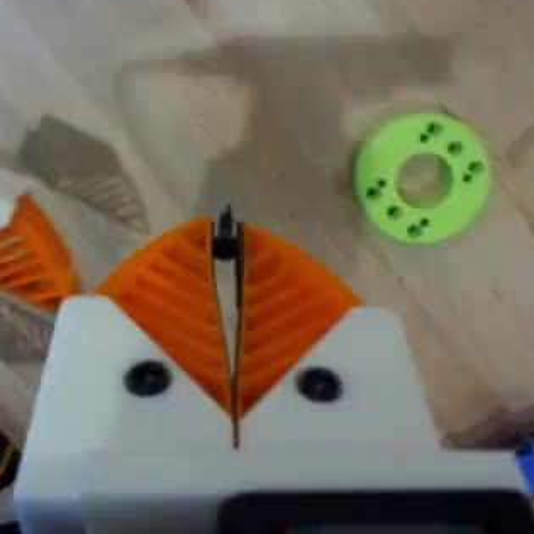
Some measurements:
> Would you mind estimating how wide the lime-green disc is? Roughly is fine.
0.09 metres wide.
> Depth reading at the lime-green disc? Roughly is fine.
I'd say 0.40 metres.
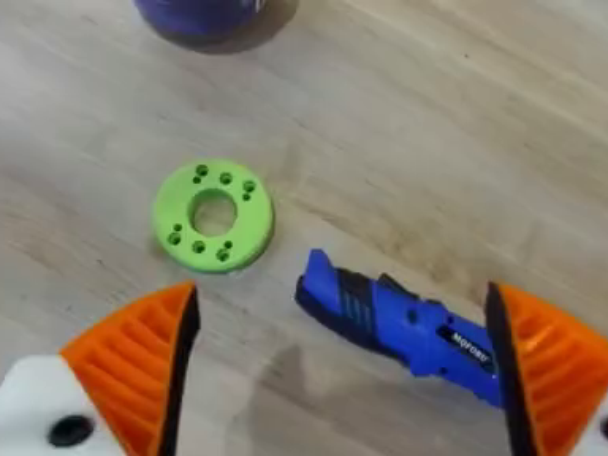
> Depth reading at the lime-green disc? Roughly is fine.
I'd say 0.44 metres.
